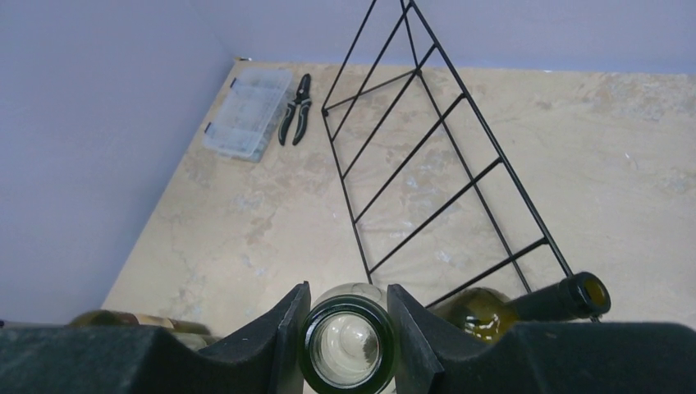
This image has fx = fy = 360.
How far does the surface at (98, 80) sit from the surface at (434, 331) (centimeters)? 79.8
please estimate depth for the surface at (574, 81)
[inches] 21.7
